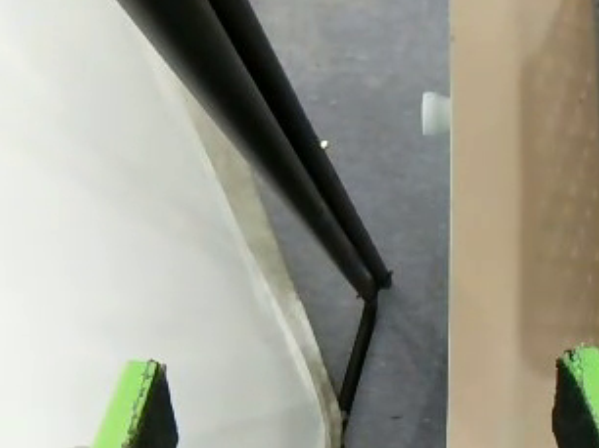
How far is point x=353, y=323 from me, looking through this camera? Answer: 131.0 cm
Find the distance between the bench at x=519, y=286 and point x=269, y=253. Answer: 93.5 cm
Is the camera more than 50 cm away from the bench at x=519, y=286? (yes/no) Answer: no
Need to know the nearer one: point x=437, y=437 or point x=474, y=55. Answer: point x=474, y=55
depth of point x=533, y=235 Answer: 36.9 cm
